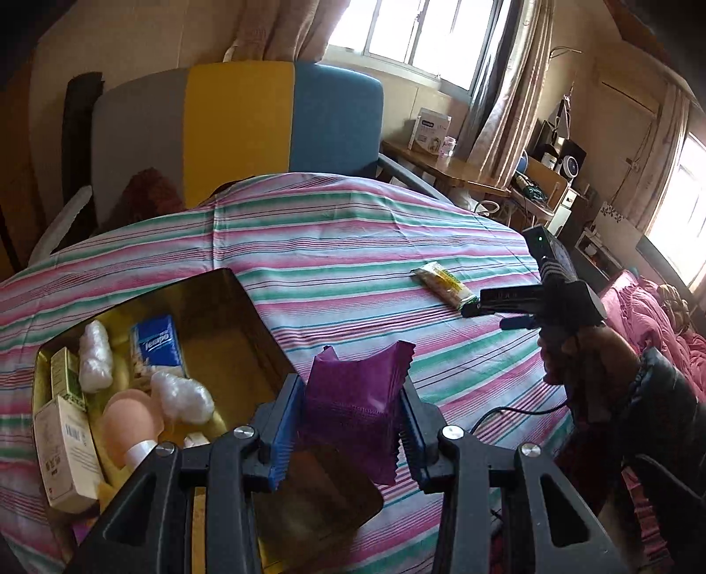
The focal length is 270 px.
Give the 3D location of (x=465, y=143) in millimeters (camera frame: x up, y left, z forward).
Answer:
(1062, -762, 1391)

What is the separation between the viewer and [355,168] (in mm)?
974

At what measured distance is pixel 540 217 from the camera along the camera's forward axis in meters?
1.437

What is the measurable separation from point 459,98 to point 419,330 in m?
1.668

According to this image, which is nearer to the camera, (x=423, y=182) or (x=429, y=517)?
(x=429, y=517)

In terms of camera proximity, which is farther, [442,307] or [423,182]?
[423,182]

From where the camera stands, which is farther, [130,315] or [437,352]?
[437,352]

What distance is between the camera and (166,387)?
0.589ft

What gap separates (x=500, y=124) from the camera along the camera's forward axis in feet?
3.815

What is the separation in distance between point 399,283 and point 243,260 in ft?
0.782

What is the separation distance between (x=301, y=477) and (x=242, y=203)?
44.3 centimetres

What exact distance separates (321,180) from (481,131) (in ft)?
4.837

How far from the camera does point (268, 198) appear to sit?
1.510 ft

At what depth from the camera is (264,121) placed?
0.734 metres

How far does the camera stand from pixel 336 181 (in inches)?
20.34

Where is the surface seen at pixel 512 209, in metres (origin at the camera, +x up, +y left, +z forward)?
(0.698, -1.166, 1.569)

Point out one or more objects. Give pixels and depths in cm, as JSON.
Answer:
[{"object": "snack packet", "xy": [446, 285], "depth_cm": 40.4}, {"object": "gold tin box", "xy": [247, 309], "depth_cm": 26.2}, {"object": "purple foil packet", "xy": [360, 397], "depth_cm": 9.9}, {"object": "blue tissue pack", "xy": [157, 345], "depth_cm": 21.5}, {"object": "striped cloth", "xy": [353, 230], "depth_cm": 48.6}]

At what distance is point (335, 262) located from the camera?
1.361 feet
